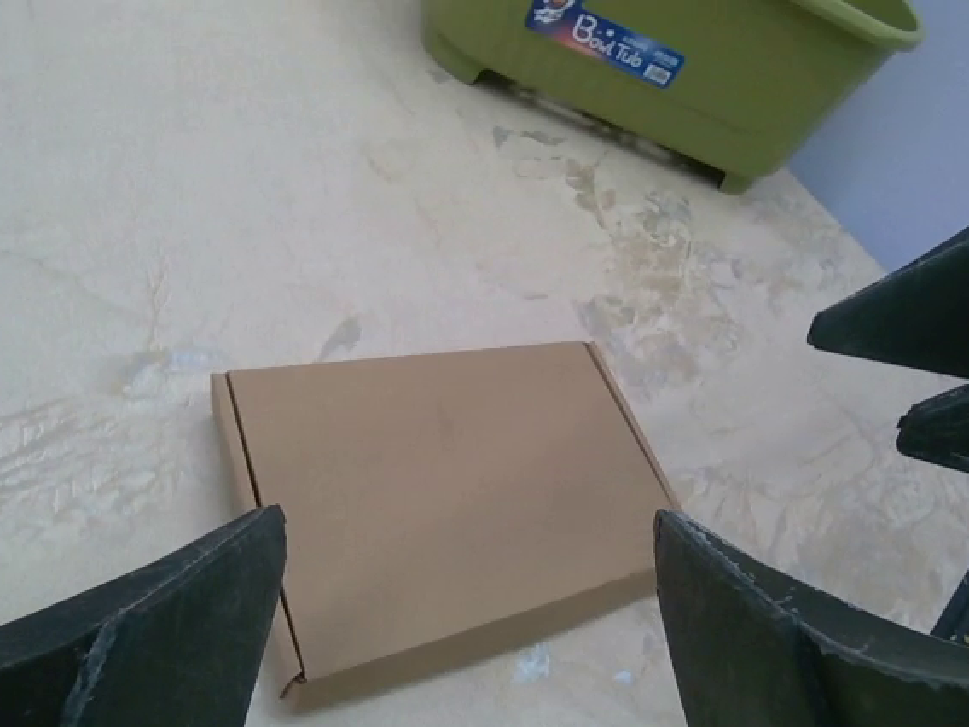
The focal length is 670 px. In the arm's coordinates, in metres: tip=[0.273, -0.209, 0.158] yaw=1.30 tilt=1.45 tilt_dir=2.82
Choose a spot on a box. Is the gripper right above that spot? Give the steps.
Box: at (468, 495)
Where the gripper would land: (362, 657)
Gap right in the picture: about 0.040 m
Gap up in the picture: about 0.073 m
Picture right, in the arm's axes = (cos(yaw), sin(yaw)) = (cos(1.30), sin(1.30)) = (0.267, 0.964)
Picture up, in the arm's axes = (-sin(yaw), cos(yaw)) = (-0.964, 0.267)
Move = gap right * picture right + gap up * picture up = 0.040 * (0.267, 0.964) + 0.073 * (-0.964, 0.267) = (-0.060, 0.058) m
New position = tip + move = (0.273, -0.209) + (-0.060, 0.058) = (0.213, -0.151) m
Length of the move = sqrt((-0.060)^2 + 0.058^2) = 0.083 m
Lined up (within 0.02 m)? 0.083 >= 0.02, so no
